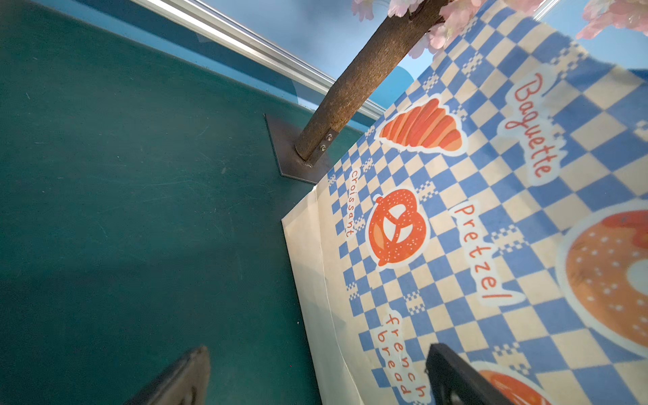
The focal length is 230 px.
the surface at x=146, y=93 z distance from camera: 281 millimeters.
depth at the surface at x=566, y=137: 107 millimeters.
Euclidean distance the surface at x=566, y=137 to the surface at x=531, y=45: 55 millimeters.
the surface at x=531, y=326/the surface at x=397, y=29 closer to camera: The surface at x=531, y=326.
depth of the surface at x=396, y=169: 176 millimeters.
